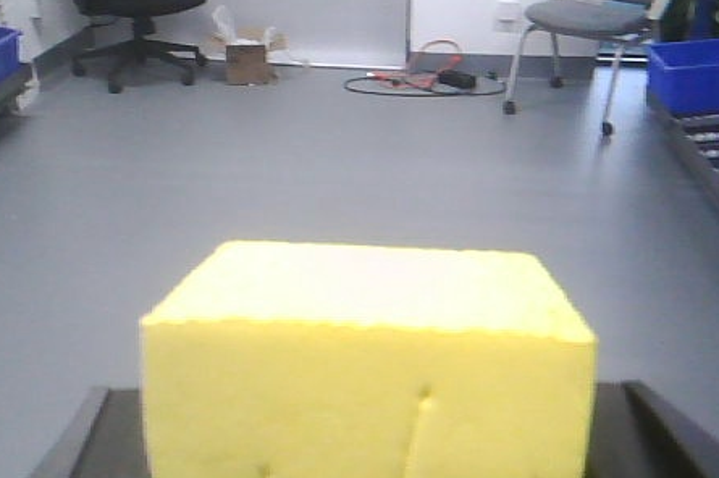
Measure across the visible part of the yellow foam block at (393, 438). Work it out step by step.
Actual size ~ 4.9 cm
Edges: (144, 438), (588, 438)
Apparent size = 588 - 144 = 444 px
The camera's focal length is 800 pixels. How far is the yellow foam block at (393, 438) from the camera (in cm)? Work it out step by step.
Depth = focal length * actual size / apparent size = 800 * 4.9 / 444 = 8.8 cm
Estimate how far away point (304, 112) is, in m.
3.323
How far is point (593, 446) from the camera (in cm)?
9.4
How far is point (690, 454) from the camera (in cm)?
8.8
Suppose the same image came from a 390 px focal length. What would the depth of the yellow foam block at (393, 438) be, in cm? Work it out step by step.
Depth = focal length * actual size / apparent size = 390 * 4.9 / 444 = 4.3 cm
